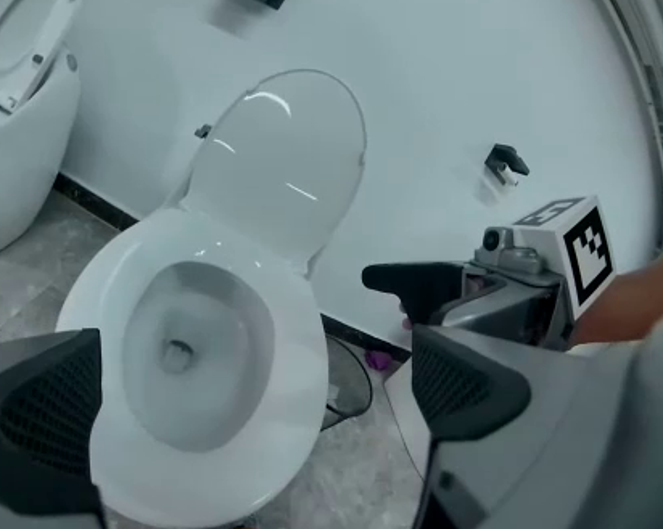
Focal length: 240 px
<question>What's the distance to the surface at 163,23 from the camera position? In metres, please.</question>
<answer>~0.412 m</answer>
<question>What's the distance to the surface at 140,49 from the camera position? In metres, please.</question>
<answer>~0.434 m</answer>
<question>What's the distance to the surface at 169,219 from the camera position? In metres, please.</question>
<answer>~0.341 m</answer>
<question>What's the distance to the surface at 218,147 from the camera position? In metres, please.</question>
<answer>~0.423 m</answer>
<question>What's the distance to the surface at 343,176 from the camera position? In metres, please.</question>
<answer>~0.536 m</answer>
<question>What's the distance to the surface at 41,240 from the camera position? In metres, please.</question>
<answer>~0.432 m</answer>
